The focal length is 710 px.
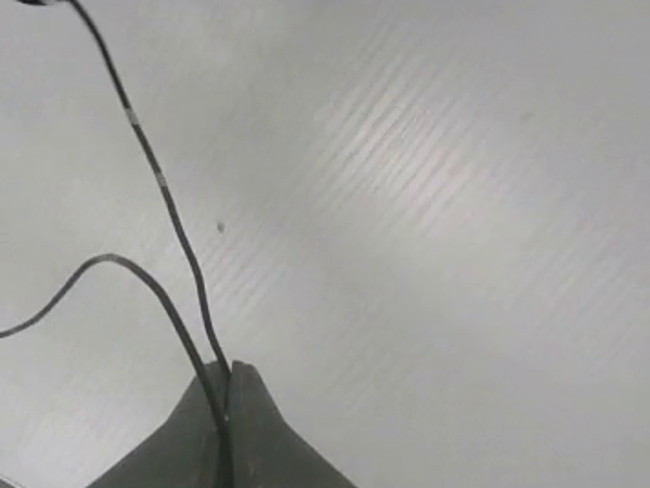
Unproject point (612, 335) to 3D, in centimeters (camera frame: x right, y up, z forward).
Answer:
(11.5, -3.8, 30.3)

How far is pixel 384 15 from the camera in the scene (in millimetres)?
263

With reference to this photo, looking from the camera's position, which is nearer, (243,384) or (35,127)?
(243,384)

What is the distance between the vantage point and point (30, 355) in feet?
0.960

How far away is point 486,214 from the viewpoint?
286mm

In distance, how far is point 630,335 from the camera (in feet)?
0.996

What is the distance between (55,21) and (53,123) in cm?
3.7

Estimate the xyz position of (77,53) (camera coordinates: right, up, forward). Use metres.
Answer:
(-0.091, 0.070, 0.260)

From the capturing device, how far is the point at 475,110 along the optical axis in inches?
10.81

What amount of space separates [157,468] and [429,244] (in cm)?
21.2

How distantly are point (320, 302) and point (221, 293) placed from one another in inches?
1.59

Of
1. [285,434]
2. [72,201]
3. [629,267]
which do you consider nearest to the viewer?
[285,434]

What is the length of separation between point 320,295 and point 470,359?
0.069m

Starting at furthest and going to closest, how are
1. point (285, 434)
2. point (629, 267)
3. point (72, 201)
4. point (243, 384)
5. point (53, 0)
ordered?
1. point (629, 267)
2. point (72, 201)
3. point (53, 0)
4. point (243, 384)
5. point (285, 434)

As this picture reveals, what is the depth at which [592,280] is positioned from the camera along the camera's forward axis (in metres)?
0.296

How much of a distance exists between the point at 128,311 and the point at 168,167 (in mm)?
63

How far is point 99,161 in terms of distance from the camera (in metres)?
0.271

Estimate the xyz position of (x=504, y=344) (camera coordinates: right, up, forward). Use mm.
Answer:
(73, -42, 302)

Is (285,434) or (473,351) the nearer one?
(285,434)

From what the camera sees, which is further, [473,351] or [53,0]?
[473,351]

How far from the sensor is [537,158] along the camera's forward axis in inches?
11.05

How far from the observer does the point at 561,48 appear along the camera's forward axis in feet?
0.887

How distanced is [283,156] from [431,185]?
57mm
